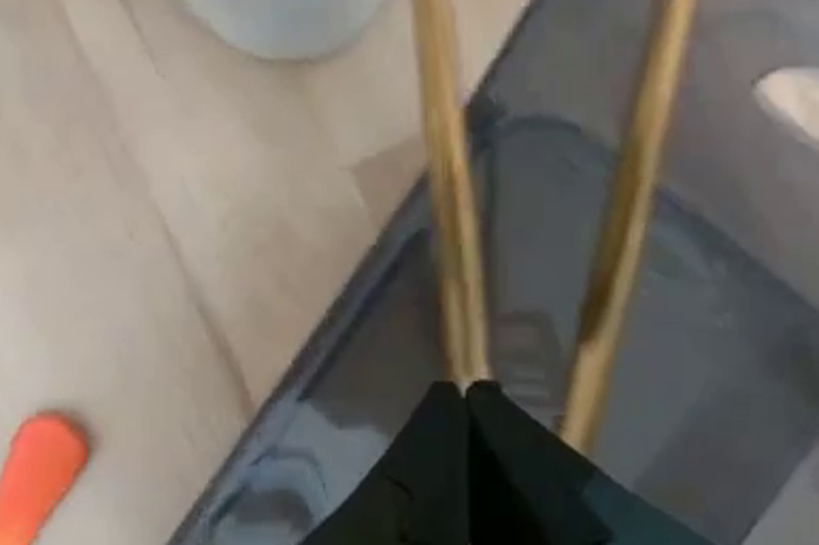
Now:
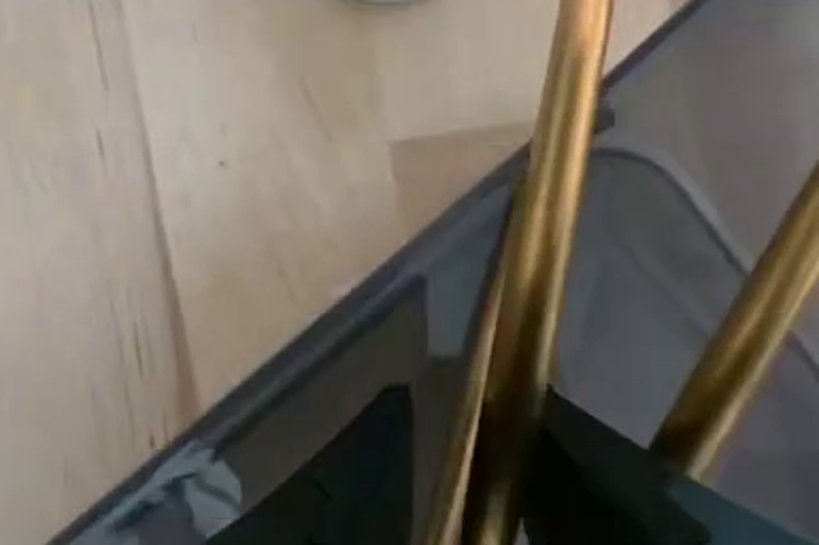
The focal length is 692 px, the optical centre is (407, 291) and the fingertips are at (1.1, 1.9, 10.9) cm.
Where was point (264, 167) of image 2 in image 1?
[255, 212]
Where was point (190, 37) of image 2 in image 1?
[172, 129]
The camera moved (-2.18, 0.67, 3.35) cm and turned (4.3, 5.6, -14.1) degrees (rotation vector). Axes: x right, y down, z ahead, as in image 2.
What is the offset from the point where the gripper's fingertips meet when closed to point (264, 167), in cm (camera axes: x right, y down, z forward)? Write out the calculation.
In image 1: (255, 212)
Lens distortion: small
Corrected for the turn = (255, 212) rotated by (-4.3, -5.6, 14.1) degrees = (203, 219)
Disparity in x = 203 − 264 = -61 px
Pixels from centre = 203 − 407 = -204 px
Depth = (focal length × move right − pixels from centre × move ahead) ÷ disparity = (692 × (-2.18) − (-204) × 3.35) ÷ (-61) = (-1508.56 − (-683.4)) ÷ (-61) = -825.16 ÷ (-61) = 13.5 cm
Right of the camera = (x − centre x) × depth ÷ focal length = (264 − 407) × 13.5 ÷ 692 = -2.8 cm
Down from the camera = (y − centre y) × depth ÷ focal length = (167 − 291) × 13.5 ÷ 692 = -2.4 cm
From the fingertips = (right, down, depth) − fingertips = (-2.8, -2.4, 13.5) − (1.1, 1.9, 10.9) = (-3.9, -4.3, 2.6) cm
Would closing now pinch that exact spot? no
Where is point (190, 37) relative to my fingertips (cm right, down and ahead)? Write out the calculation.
In image 1: (172, 129)
Lens distortion: small
Corrected for the turn = (172, 129) rotated by (-4.3, -5.6, 14.1) degrees = (141, 116)
Disparity in y = 116 − 37 = 79 px
Pixels from centre = 116 − 291 = -175 px
Depth = (focal length × move down − pixels from centre × move ahead) ÷ disparity = (692 × 0.67 − (-175) × 3.35) ÷ 79 = (463.64 − (-586.25)) ÷ 79 = 1049.89 ÷ 79 = 13.3 cm
Right of the camera = (x − centre x) × depth ÷ focal length = (190 − 407) × 13.3 ÷ 692 = -4.2 cm
Down from the camera = (y − centre y) × depth ÷ focal length = (37 − 291) × 13.3 ÷ 692 = -4.9 cm
From the fingertips = (right, down, depth) − fingertips = (-4.2, -4.9, 13.3) − (1.1, 1.9, 10.9) = (-5.3, -6.8, 2.4) cm
Would closing now pinch that exact spot? no
